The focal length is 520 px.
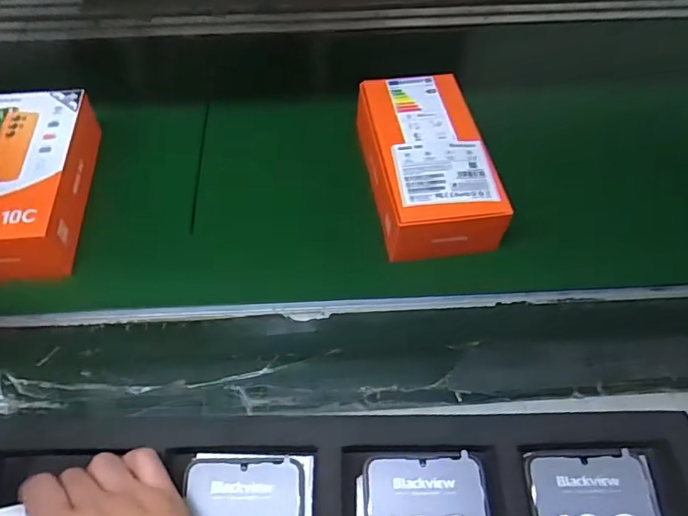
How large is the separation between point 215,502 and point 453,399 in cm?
18.8

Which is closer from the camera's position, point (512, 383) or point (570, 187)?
point (512, 383)

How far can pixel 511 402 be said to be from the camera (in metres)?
0.411

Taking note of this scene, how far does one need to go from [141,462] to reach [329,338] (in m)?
0.168

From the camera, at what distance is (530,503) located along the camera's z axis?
0.346m

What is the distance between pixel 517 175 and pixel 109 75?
3.630 ft

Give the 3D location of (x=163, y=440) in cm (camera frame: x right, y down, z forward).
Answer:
(-12.1, 12.1, 34.6)

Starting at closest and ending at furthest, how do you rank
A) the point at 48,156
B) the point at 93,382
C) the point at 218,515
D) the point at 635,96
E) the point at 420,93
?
the point at 218,515 < the point at 93,382 < the point at 48,156 < the point at 420,93 < the point at 635,96

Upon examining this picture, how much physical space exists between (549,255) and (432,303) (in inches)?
34.88

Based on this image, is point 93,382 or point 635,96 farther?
point 635,96

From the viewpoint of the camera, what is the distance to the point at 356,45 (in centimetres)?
122.3

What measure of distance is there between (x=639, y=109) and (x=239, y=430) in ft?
3.776

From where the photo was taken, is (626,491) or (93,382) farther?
(93,382)

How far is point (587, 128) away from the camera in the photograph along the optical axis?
1.337 m

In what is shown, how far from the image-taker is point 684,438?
0.366 metres

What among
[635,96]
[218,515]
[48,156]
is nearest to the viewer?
[218,515]

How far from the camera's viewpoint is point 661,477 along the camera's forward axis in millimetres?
361

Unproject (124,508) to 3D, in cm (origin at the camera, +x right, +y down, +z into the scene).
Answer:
(-12.4, 14.1, 29.2)

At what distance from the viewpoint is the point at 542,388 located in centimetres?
42.3

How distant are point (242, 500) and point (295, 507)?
34 mm

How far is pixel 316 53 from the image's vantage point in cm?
125.6

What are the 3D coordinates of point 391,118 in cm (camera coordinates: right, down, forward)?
(4.6, -13.6, 51.0)

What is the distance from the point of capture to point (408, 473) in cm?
35.2
